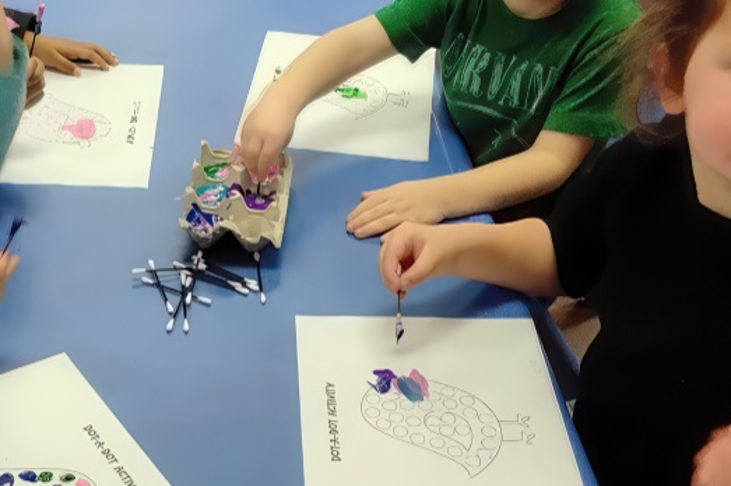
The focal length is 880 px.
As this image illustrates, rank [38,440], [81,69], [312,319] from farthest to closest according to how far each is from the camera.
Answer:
[81,69], [312,319], [38,440]

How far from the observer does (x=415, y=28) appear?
1.24 meters

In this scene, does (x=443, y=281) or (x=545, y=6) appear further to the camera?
(x=545, y=6)

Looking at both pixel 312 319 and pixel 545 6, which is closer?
pixel 312 319

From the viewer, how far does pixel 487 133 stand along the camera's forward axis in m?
1.29

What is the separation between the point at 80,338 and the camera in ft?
2.77

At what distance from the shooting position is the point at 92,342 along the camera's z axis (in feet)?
2.77

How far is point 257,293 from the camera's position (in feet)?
3.02

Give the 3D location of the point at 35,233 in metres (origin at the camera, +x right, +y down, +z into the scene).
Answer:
(-0.37, -0.01, 0.95)

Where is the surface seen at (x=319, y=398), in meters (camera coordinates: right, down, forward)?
(-0.04, 0.15, 0.83)

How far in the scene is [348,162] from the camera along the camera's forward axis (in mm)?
1115

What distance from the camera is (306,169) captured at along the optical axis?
43.2 inches

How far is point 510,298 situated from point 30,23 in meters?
0.73

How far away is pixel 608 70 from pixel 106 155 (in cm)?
63

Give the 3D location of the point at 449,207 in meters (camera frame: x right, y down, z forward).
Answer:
(0.09, -0.04, 1.04)

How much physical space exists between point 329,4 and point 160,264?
0.64 metres

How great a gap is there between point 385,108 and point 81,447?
660 mm

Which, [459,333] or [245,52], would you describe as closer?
[459,333]

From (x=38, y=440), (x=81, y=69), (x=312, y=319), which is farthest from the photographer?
(x=81, y=69)

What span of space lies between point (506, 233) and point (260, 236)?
0.26 metres

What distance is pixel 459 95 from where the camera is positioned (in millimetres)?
1271

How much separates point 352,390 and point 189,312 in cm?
19

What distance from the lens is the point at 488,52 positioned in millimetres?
1236
